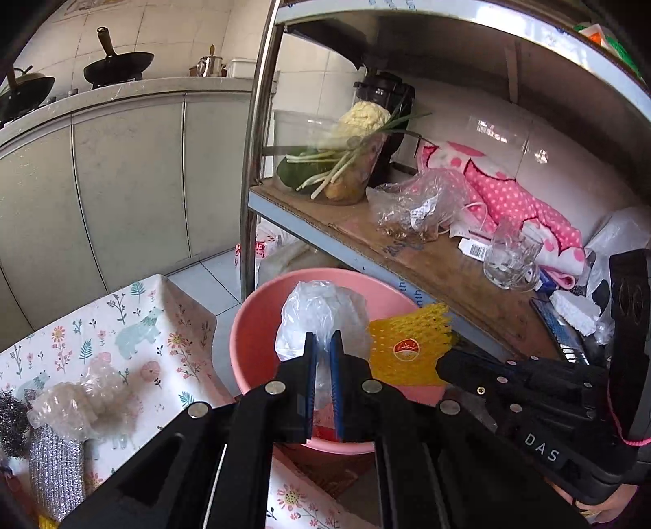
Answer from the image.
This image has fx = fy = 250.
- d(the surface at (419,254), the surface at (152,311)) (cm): 35
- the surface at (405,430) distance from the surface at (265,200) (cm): 46
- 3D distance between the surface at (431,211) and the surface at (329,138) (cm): 20
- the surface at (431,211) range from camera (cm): 31
